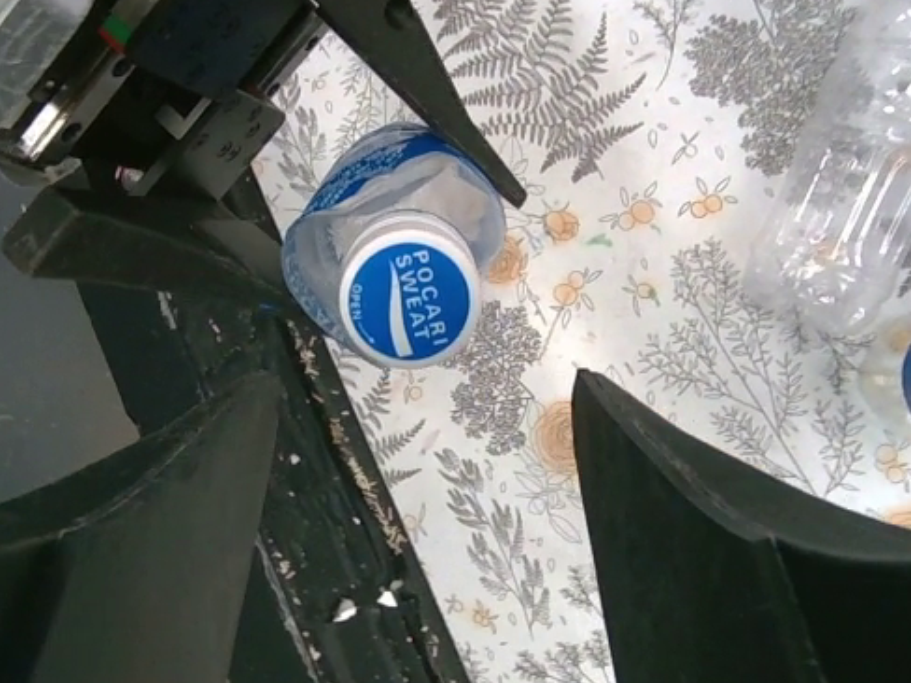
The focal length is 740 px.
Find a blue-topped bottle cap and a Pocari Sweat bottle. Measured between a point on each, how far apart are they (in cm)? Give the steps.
Blue-topped bottle cap: at (411, 277), depth ≈ 14.6 cm
Pocari Sweat bottle: at (394, 243), depth ≈ 14.5 cm
Gap in the image plane ≈ 0.7 cm
Depth gap = 14.6 − 14.5 = 0.1 cm
Total distance = √(gap in the image plane² + depth gap²) = √(0.7² + 0.1²) = 0.7 cm
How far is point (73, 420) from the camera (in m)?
0.482
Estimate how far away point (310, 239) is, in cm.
20.2
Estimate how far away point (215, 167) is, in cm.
23.4
